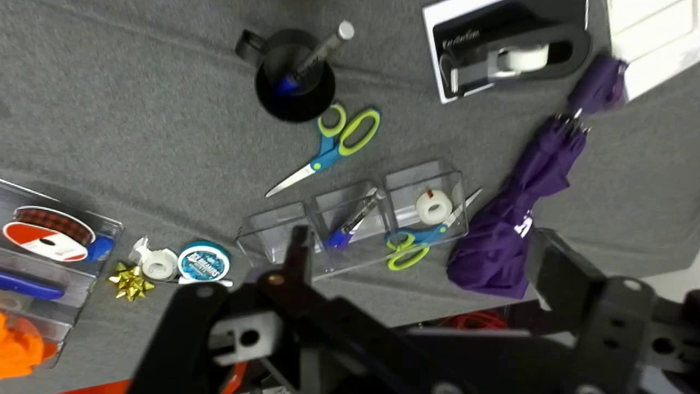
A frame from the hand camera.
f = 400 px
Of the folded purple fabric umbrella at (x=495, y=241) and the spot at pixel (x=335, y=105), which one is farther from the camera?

The folded purple fabric umbrella at (x=495, y=241)

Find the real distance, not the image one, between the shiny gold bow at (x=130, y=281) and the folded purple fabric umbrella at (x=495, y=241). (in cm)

~58.4 cm

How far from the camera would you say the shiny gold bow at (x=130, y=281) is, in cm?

~63.4 cm

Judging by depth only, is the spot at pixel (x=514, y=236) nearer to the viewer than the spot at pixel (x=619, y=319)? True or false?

False

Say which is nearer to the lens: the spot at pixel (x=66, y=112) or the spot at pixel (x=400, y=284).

The spot at pixel (x=66, y=112)

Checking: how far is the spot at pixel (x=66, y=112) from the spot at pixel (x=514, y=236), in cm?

~65.0 cm

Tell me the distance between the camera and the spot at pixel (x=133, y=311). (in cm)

~69.9 cm

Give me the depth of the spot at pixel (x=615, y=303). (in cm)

~10.1 cm

